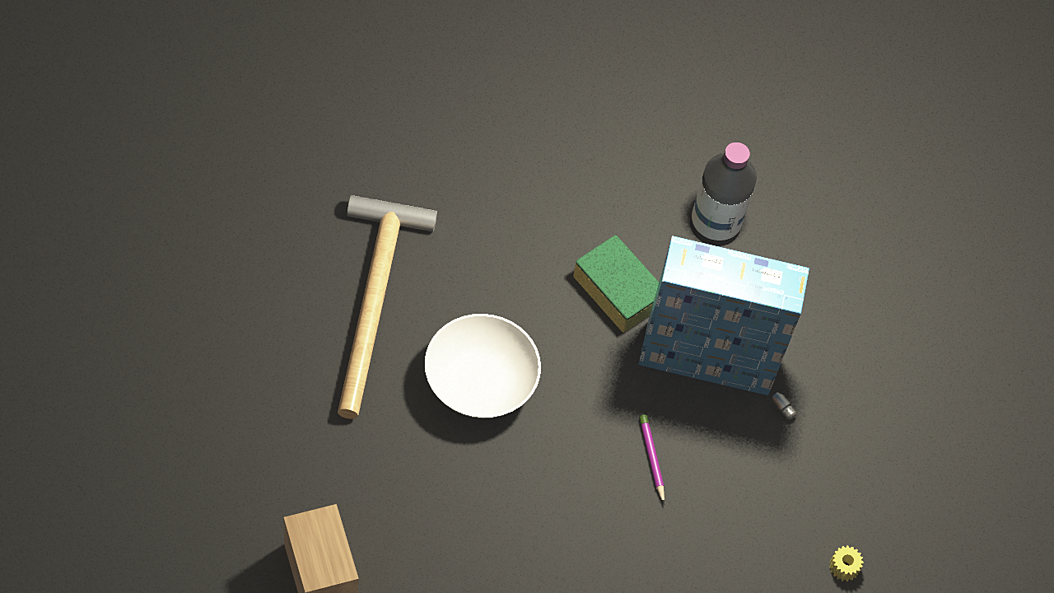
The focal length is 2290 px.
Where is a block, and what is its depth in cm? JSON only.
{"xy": [319, 552], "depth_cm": 258.3}
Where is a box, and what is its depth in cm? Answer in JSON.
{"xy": [723, 315], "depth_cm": 267.5}
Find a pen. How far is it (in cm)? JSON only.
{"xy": [652, 455], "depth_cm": 275.3}
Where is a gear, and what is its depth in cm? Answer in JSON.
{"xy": [846, 557], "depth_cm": 270.8}
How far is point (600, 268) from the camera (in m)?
2.84
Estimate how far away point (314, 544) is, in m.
2.59
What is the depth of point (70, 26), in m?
2.99
